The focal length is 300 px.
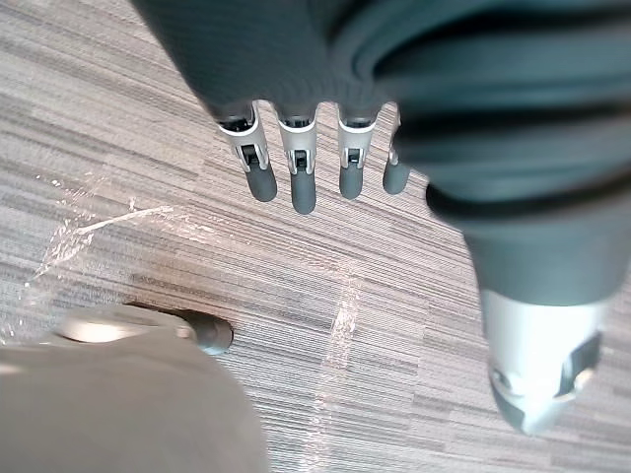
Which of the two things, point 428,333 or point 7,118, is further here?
point 428,333

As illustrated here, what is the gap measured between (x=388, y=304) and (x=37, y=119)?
70.8 cm

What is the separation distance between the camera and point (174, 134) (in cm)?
54.5

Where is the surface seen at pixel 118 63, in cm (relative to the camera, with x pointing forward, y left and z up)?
(53.2, 36.5, 32.3)

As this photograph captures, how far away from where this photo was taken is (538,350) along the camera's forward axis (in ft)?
0.24

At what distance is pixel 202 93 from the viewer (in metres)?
0.08

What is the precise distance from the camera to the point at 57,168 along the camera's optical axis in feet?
1.59

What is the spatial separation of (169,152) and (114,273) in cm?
22.8

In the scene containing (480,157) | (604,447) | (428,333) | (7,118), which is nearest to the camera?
(480,157)

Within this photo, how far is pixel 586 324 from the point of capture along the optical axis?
62 mm

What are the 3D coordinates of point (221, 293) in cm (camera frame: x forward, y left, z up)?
(53.8, 18.5, -8.6)

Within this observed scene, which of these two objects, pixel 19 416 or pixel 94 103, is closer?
pixel 19 416

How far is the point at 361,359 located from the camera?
1.992 ft

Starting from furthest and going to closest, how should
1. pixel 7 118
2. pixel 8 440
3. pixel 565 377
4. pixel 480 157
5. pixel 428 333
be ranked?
pixel 428 333 → pixel 7 118 → pixel 8 440 → pixel 565 377 → pixel 480 157

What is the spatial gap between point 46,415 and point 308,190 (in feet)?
0.52

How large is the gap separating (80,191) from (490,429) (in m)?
0.95

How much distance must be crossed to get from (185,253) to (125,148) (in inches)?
8.18

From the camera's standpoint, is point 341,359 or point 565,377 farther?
point 341,359

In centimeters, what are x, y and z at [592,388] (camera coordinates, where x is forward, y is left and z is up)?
(79.9, -71.6, -38.5)

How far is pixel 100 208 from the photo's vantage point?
1.631ft

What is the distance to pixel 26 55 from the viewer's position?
49.1 centimetres

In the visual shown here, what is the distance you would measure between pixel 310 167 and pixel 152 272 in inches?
17.73

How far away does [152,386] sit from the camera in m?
0.17
